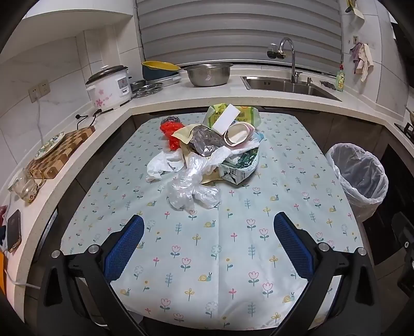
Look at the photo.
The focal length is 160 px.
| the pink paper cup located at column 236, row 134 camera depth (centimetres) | 34.3 |
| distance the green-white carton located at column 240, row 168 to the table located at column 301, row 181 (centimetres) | 15.7 |
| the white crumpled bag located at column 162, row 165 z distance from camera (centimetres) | 39.0 |
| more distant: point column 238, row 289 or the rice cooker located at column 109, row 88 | rice cooker located at column 109, row 88 |
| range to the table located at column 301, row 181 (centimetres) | 31.9 |
